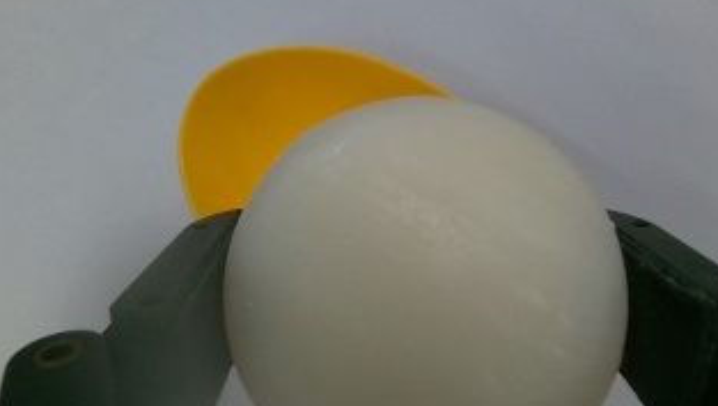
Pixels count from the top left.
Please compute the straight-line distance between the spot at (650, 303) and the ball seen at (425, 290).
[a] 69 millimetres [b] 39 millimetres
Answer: [b]
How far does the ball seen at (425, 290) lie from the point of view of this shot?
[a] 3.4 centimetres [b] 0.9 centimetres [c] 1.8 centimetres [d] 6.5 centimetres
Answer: [d]
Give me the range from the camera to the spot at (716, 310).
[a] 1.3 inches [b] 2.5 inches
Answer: [b]
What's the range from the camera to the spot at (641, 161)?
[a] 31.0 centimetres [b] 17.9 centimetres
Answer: [b]
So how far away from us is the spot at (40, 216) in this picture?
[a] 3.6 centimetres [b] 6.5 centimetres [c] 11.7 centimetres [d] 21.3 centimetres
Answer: [d]
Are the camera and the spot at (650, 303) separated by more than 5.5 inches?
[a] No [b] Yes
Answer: [a]
